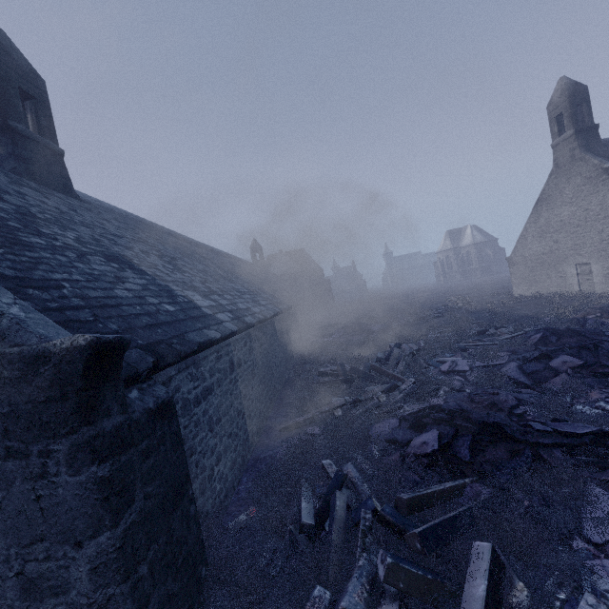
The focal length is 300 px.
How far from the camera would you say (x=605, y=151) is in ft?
56.4

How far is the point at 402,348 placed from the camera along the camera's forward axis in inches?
476

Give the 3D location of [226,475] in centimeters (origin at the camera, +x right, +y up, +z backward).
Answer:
(-138, -304, -543)

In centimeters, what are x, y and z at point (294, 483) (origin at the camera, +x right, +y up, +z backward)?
(-16, -289, -490)

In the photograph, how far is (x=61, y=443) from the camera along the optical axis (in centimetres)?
235

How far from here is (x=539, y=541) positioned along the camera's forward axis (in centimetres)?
317

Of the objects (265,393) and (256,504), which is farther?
(265,393)

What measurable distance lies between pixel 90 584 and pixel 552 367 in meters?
9.20

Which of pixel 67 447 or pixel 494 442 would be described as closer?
pixel 67 447

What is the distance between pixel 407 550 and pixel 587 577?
1.68m

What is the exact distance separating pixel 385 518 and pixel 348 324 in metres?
19.2

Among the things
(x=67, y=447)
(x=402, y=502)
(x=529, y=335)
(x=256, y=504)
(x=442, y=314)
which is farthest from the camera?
(x=442, y=314)

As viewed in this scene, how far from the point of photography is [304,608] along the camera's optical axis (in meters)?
2.87

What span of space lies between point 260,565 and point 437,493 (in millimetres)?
2356

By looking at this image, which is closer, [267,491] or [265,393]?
[267,491]

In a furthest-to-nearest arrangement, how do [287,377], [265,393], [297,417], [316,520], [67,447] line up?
[287,377]
[265,393]
[297,417]
[316,520]
[67,447]

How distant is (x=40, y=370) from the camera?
2346mm

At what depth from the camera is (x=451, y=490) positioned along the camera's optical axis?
4.10 meters

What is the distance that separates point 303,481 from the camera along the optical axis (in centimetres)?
481

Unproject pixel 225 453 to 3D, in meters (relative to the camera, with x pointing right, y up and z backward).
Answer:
(-1.44, -2.70, -5.52)

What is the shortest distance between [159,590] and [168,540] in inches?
14.4

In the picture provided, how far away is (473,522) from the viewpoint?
135 inches

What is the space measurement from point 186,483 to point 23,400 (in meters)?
1.95
